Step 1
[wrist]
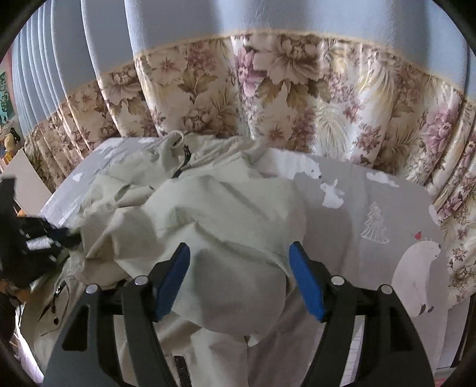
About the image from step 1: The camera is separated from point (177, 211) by 136mm.
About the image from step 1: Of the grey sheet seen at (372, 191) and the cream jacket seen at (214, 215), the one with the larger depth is the grey sheet.
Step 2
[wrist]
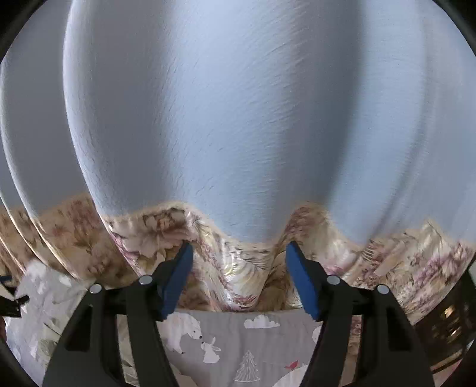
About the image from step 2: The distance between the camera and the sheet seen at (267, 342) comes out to 298mm.
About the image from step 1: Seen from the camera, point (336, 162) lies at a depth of 315mm.
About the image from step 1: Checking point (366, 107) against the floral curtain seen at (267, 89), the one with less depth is point (366, 107).
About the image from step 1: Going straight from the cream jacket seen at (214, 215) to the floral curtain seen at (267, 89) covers 313mm.
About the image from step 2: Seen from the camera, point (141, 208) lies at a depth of 283mm.
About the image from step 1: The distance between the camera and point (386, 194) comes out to 248mm.
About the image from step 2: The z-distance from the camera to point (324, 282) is 67mm.
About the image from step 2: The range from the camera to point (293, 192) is 224mm.
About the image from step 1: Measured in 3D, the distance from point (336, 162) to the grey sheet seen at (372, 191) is 91mm.
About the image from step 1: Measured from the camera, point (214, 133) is 531mm away.
